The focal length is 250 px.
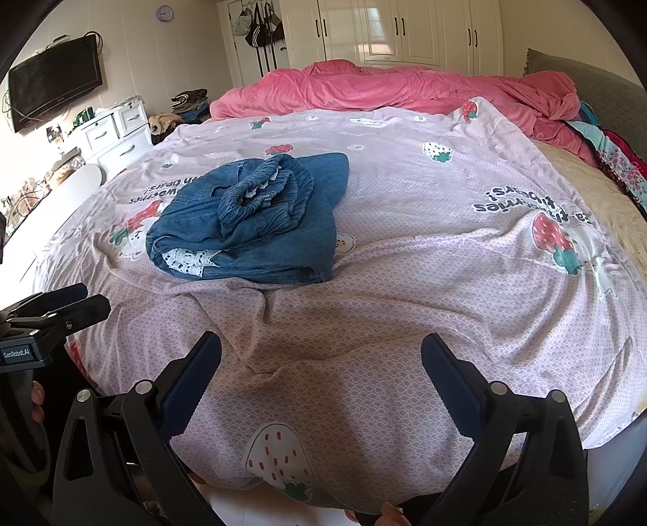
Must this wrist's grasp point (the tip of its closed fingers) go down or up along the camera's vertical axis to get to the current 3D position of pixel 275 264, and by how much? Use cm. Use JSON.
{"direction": "up", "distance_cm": 3.9}

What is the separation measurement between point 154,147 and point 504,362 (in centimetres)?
104.0

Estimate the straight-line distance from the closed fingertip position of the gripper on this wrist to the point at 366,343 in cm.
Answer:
3.7

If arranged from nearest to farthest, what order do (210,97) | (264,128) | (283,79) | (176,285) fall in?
(176,285) < (264,128) < (283,79) < (210,97)

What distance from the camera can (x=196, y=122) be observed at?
62.96 inches

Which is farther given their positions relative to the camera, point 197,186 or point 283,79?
point 283,79

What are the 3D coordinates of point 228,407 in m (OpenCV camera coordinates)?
(-0.058, 0.088, 0.130)

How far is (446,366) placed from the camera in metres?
0.082

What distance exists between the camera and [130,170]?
551 mm

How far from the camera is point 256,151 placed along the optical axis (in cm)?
45.3

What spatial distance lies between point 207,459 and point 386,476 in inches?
4.52

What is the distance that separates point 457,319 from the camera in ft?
0.495

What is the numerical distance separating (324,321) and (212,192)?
16.9 centimetres

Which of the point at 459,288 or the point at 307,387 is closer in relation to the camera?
the point at 307,387

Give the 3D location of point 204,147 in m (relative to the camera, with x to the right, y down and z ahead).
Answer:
(-0.301, -0.307, 0.535)

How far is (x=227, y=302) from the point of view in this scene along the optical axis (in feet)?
0.613

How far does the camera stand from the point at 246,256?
19.8 centimetres

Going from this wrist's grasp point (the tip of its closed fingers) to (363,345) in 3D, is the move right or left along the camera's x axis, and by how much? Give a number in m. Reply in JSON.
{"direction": "right", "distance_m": 0.026}

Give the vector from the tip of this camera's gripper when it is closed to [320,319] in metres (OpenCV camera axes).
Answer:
(-0.002, -0.001, 0.036)

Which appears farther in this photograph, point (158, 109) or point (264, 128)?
point (158, 109)

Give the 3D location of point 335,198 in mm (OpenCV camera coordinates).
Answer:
(17, -80, 283)

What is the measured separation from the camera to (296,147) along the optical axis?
446 millimetres

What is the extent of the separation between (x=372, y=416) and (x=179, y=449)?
0.140 m

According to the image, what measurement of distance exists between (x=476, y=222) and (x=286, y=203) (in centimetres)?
20.6

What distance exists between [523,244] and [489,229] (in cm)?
4.1

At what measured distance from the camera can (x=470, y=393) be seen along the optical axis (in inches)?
2.46

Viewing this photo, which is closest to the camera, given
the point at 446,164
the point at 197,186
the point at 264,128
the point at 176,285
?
the point at 176,285
